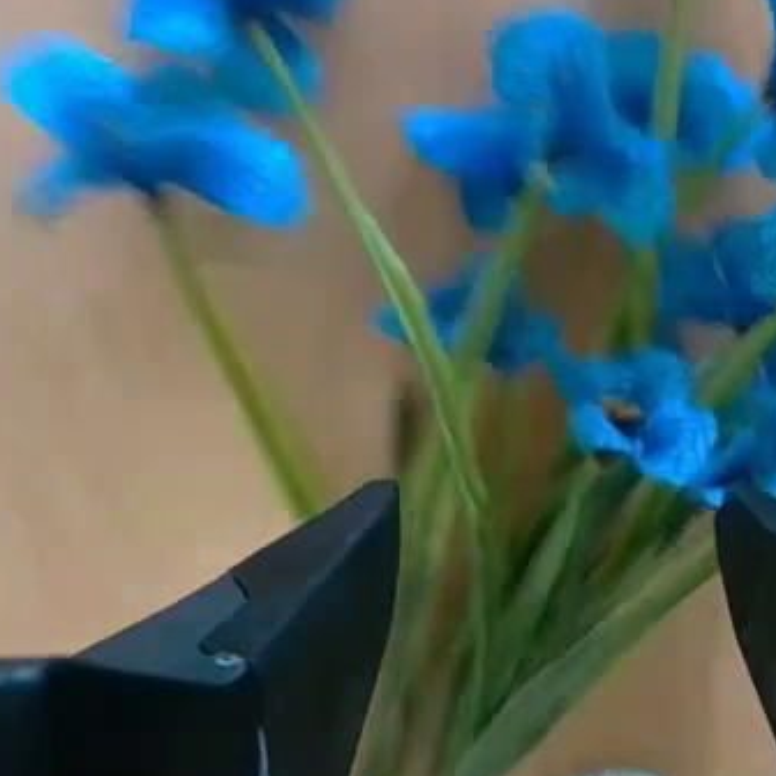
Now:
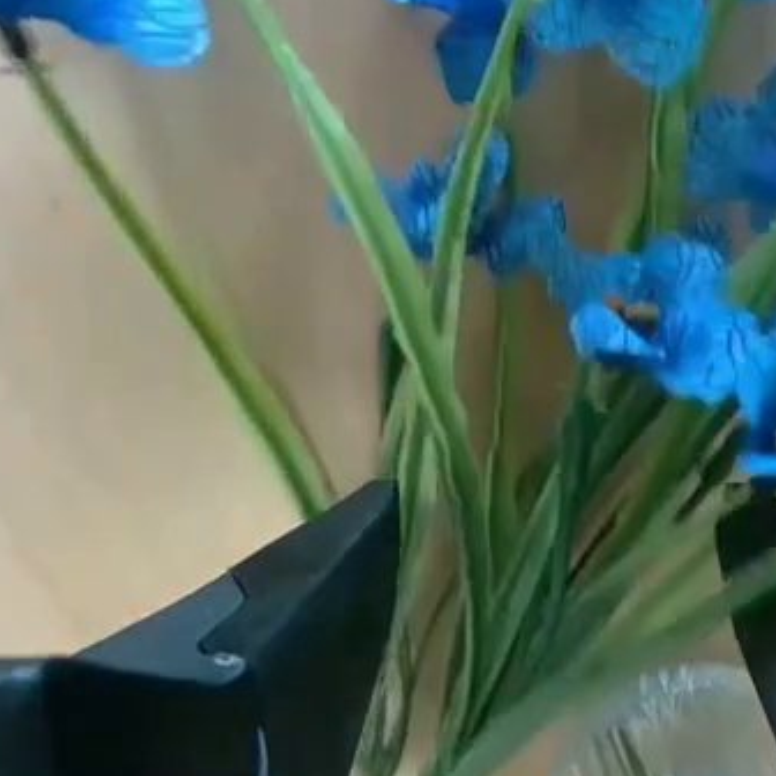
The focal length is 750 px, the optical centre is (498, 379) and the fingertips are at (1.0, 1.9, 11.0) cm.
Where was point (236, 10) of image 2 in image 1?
[327, 183]
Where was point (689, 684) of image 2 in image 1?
out of view
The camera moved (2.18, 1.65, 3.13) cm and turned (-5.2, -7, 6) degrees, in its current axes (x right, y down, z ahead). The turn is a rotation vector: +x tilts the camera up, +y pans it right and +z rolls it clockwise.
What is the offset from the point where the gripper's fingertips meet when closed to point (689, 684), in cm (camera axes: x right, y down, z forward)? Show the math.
Match in image 1: out of view, so can't triangulate
Depth by eye ≈ 17.1 cm
Right of the camera = (x - centre x) * depth / focal length = (689 - 498) * 17.1 / 750 = 4.4 cm
Down from the camera = (y - centre y) * depth / focal length = (684 - 379) * 17.1 / 750 = 7.0 cm
From the fingertips = (right, down, depth) - fingertips = (4.4, 7.0, 17.1) - (1.0, 1.9, 11.0) = (3.4, 5.1, 6.1) cm
Would the fingertips close on that exact spot? no
